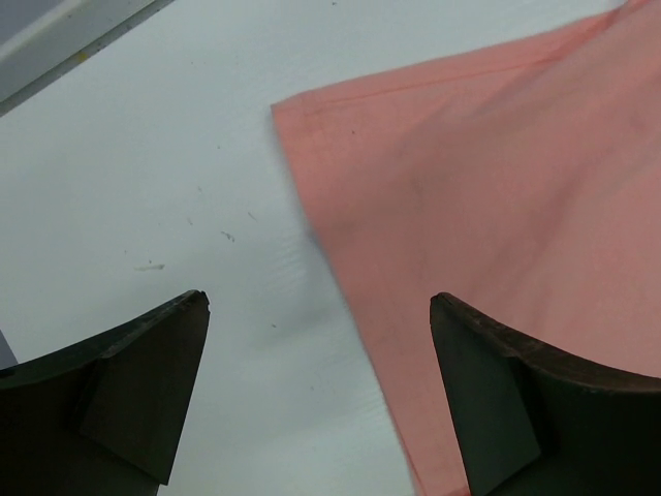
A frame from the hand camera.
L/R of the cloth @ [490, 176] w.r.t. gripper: Right.
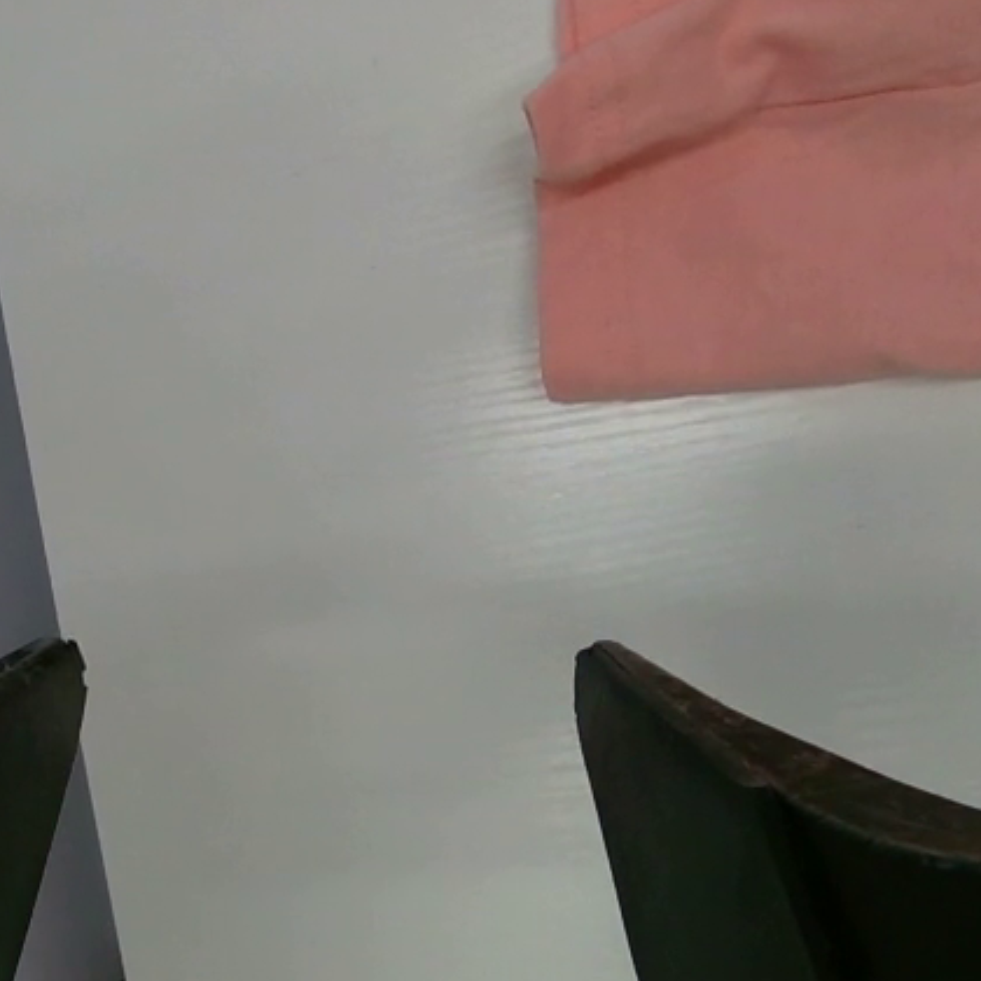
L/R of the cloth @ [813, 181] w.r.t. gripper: Right.
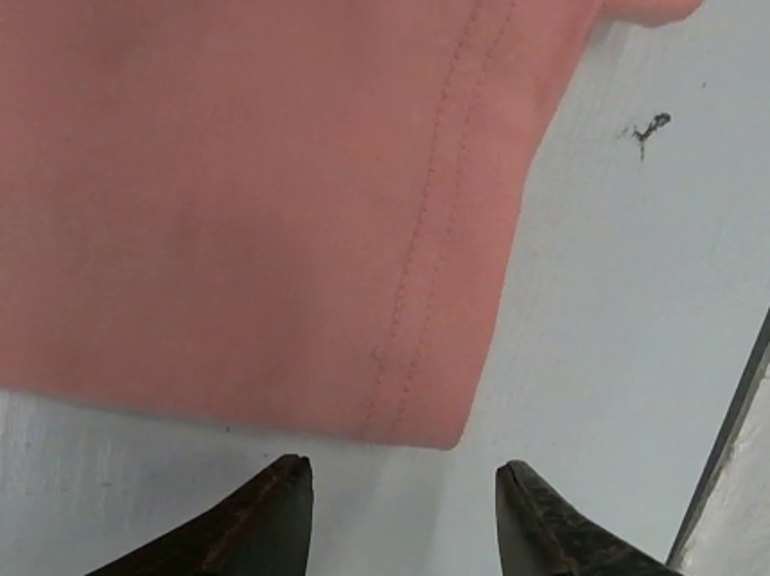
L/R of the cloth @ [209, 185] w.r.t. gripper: Left.
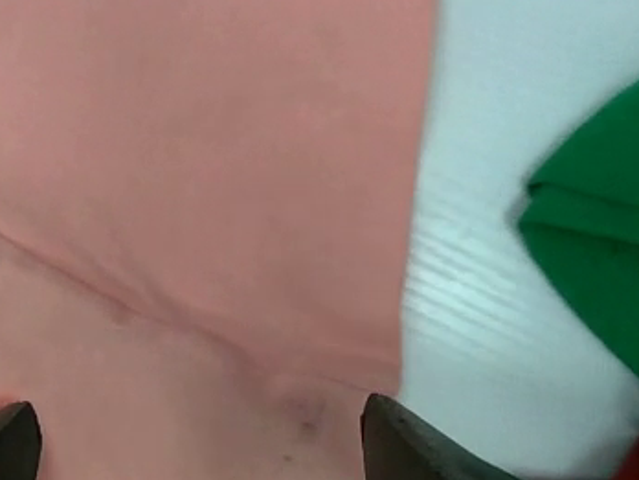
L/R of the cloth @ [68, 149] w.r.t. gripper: Left.
